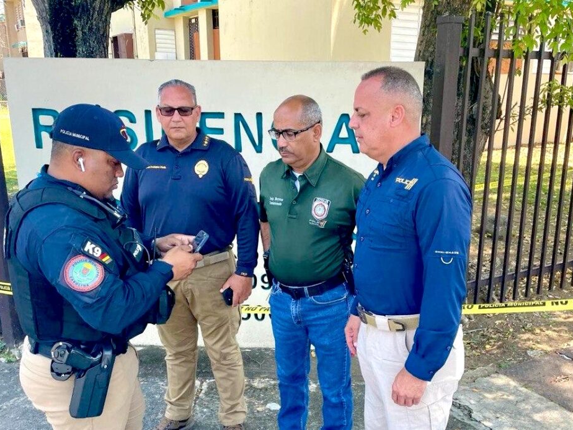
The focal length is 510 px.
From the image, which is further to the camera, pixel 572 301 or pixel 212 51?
pixel 212 51

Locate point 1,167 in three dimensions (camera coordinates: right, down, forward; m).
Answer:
(-2.06, -0.35, 3.81)

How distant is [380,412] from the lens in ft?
7.21

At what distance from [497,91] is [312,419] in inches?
100

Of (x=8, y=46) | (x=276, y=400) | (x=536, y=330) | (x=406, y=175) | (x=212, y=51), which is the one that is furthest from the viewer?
(x=8, y=46)

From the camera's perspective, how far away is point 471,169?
376 centimetres

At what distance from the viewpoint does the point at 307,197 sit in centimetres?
251

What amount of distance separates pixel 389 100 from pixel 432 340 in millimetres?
885

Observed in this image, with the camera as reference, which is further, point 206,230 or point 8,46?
point 8,46

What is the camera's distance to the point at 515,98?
1115 centimetres

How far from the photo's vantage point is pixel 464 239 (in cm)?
176

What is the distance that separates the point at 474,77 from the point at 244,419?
316 centimetres

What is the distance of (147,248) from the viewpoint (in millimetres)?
2436

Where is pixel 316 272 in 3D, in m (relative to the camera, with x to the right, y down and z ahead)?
(0.15, 0.28, 2.51)

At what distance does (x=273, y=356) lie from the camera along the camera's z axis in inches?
154

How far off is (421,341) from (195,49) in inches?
566

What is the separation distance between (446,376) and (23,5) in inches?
1060

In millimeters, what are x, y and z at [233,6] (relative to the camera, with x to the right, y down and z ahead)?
(-1037, -4098, 10131)

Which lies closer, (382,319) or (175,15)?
(382,319)

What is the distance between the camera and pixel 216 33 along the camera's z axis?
12.8m

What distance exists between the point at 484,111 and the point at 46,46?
12.9ft

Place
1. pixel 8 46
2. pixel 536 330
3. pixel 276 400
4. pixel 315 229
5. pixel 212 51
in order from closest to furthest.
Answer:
1. pixel 315 229
2. pixel 276 400
3. pixel 536 330
4. pixel 212 51
5. pixel 8 46

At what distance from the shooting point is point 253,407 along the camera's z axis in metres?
3.24
